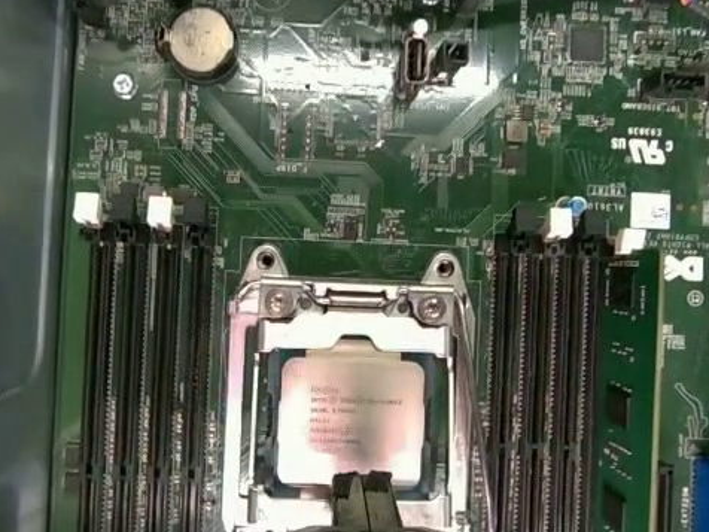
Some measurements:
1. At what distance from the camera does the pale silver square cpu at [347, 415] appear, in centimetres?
Around 18cm.
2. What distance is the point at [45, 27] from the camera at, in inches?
Roughly 6in.
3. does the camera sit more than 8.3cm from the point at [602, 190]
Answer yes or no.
yes
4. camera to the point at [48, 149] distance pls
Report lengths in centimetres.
The camera is 17cm from the point at [48, 149].
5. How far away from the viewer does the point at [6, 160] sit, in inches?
6in from the camera.
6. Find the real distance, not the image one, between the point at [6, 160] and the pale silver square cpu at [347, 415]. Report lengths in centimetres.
Around 12cm.
